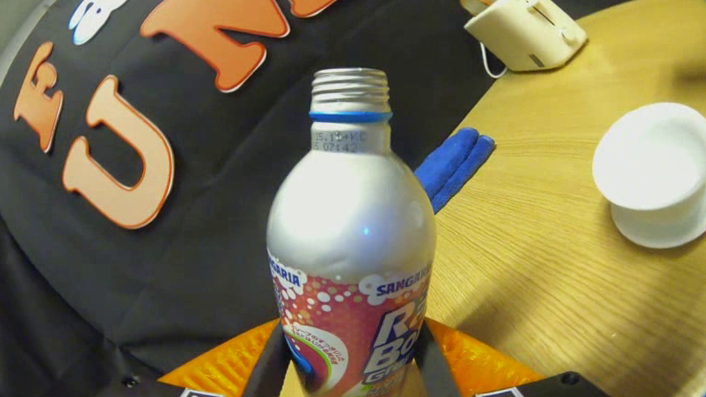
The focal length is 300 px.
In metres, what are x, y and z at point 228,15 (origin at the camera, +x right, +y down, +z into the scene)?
(-0.216, -0.369, 0.387)

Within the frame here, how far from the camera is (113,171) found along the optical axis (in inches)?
16.15

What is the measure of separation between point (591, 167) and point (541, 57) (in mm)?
282

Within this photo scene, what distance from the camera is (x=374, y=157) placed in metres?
0.089

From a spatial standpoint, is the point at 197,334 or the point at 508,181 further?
the point at 197,334

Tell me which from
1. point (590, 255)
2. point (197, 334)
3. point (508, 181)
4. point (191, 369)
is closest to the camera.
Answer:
point (191, 369)

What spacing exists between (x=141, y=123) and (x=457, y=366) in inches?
22.09

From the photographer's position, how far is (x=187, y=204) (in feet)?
1.487

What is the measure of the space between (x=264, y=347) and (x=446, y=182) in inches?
12.70

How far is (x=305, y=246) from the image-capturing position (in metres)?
0.082

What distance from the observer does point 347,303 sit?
8.4 cm

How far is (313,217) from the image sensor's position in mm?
83

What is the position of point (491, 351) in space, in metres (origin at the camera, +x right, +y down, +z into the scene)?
(0.058, 0.071, 0.096)

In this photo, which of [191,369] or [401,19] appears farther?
[401,19]

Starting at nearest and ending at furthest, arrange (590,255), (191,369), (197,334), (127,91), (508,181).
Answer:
(191,369) < (590,255) < (508,181) < (127,91) < (197,334)

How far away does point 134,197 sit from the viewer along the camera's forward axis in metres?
0.429

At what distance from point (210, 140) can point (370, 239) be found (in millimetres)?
447

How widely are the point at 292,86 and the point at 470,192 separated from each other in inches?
13.23

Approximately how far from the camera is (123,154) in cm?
40.8

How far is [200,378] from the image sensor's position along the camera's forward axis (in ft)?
0.248

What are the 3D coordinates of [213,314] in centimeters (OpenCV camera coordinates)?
(-28.6, 27.1, 51.0)

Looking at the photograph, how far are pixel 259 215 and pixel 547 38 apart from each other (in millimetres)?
577

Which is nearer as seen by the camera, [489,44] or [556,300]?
[556,300]
